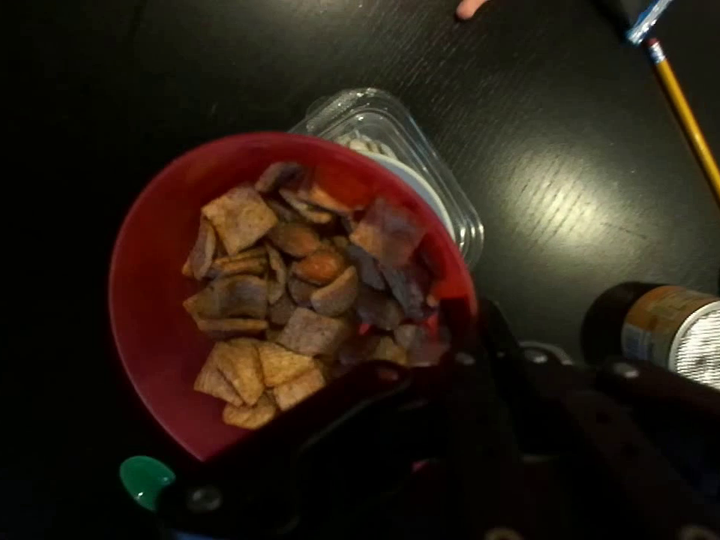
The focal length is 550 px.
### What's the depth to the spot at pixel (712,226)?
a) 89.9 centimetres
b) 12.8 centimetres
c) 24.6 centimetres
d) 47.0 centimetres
d) 47.0 centimetres

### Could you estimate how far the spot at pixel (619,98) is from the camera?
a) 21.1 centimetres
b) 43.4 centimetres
b) 43.4 centimetres

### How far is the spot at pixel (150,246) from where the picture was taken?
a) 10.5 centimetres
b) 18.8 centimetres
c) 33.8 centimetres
b) 18.8 centimetres

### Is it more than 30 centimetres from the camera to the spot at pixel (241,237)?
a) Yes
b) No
b) No

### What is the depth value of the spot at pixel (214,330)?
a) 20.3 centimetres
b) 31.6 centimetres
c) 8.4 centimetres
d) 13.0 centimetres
a) 20.3 centimetres

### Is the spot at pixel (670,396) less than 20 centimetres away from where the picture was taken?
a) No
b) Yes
b) Yes

